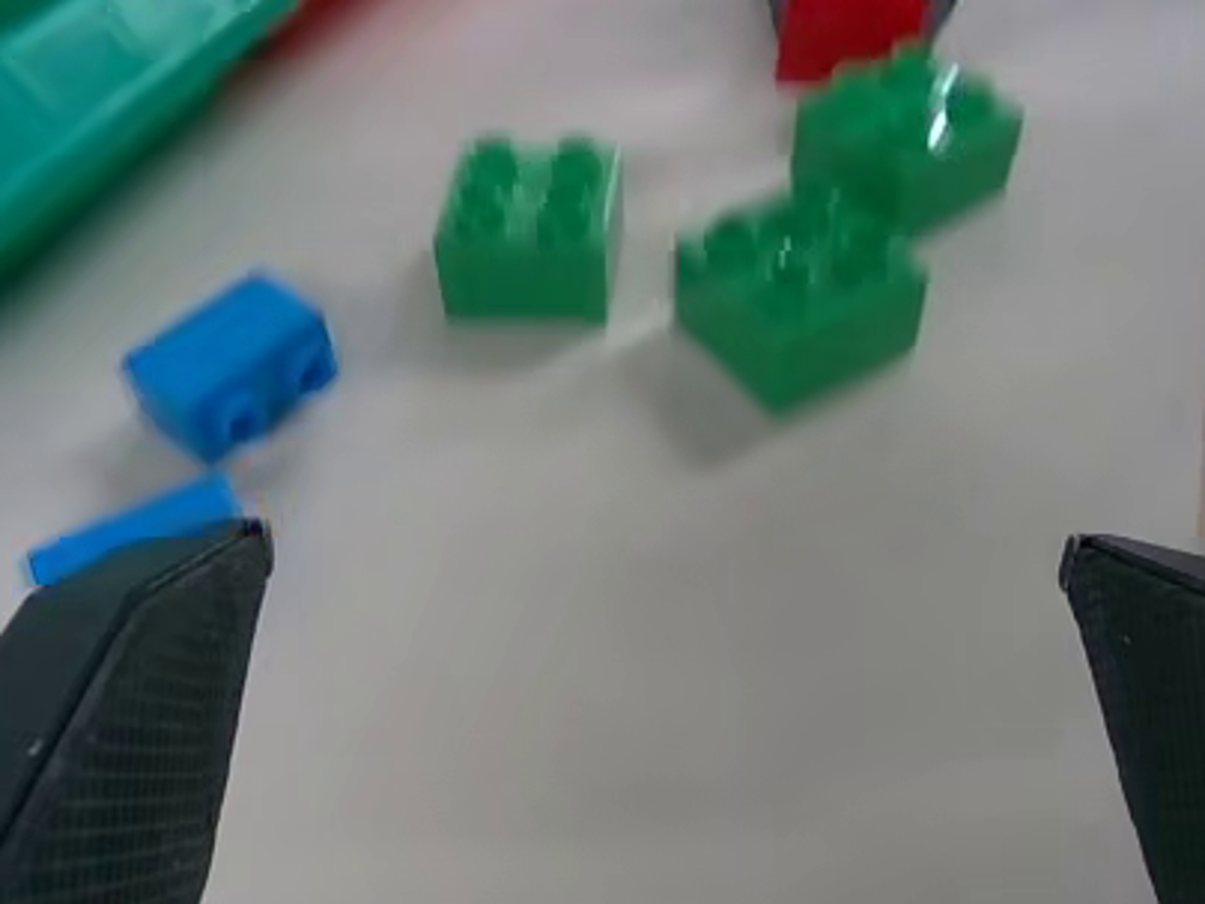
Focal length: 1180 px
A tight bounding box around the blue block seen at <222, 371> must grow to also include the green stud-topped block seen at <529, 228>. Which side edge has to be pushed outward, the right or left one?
Right.

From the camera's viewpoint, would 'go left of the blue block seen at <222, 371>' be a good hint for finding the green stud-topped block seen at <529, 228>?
No.

